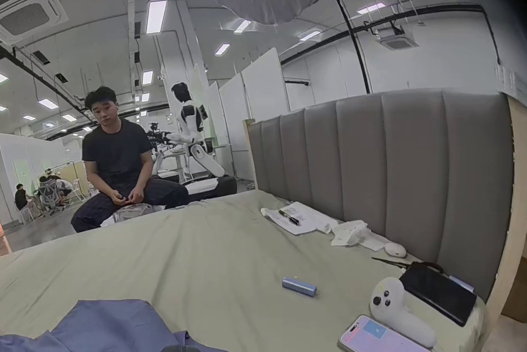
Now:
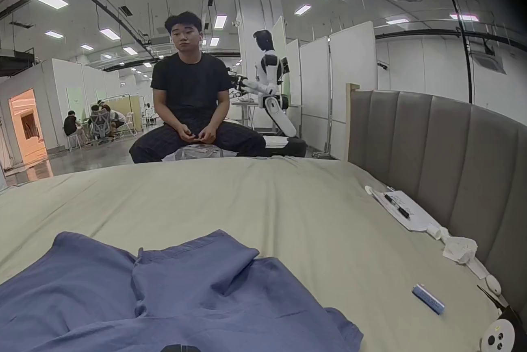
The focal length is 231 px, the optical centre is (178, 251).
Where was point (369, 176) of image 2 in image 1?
[272, 197]
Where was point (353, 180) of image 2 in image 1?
[254, 206]
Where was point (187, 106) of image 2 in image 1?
[115, 173]
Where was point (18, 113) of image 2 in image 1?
out of view
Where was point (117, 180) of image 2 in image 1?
[59, 251]
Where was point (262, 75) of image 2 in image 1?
[184, 126]
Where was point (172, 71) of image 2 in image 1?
[99, 142]
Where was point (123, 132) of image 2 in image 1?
[72, 200]
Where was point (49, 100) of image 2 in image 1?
out of view
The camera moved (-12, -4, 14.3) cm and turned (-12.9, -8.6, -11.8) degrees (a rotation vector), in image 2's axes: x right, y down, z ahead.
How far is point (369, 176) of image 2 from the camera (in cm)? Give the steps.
Match in image 1: (272, 197)
Lens distortion: too large to triangulate
Depth: about 63.5 cm
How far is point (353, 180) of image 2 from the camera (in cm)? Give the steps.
Match in image 1: (254, 206)
Lens distortion: too large to triangulate
Depth: about 60.2 cm
